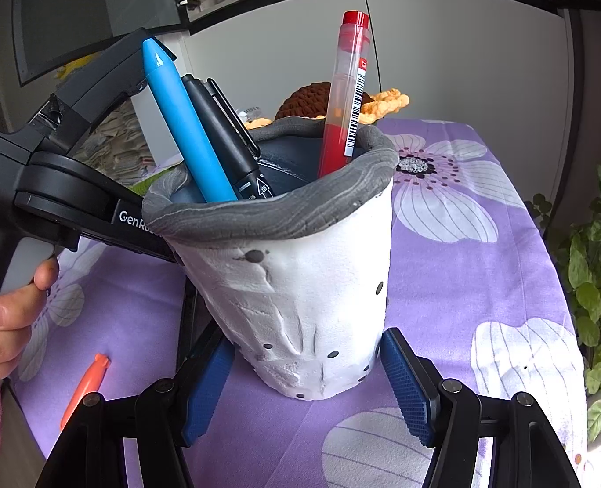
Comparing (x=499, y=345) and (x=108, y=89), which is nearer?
(x=108, y=89)

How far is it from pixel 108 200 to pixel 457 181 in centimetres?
26.7

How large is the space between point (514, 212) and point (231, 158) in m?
0.22

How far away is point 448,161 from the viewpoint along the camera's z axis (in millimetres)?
259

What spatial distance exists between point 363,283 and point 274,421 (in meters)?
0.08

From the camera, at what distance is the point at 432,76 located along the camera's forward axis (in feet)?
1.60

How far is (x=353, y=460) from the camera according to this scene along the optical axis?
8.2 centimetres

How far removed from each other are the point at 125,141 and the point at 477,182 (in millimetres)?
1234

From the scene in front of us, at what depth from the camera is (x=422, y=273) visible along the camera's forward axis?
0.15m

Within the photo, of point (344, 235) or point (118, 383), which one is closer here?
point (344, 235)

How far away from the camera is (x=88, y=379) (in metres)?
0.12

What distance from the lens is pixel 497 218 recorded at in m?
0.17

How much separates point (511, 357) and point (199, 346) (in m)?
0.14

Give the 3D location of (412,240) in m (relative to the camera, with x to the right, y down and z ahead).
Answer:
(0.077, -0.003, 0.176)

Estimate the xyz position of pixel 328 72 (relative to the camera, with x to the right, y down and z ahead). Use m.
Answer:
(0.065, -0.422, 0.566)

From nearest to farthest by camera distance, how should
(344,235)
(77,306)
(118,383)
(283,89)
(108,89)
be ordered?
1. (344,235)
2. (108,89)
3. (118,383)
4. (77,306)
5. (283,89)

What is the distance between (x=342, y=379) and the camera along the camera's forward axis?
0.308ft

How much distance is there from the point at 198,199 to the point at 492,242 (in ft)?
0.60

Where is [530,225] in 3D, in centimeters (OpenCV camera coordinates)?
(18.3, -1.8, 15.8)

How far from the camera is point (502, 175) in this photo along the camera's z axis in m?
0.22

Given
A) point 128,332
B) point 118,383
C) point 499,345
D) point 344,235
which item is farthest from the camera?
point 128,332

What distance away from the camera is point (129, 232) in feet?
0.26

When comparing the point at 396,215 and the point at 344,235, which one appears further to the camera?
the point at 396,215
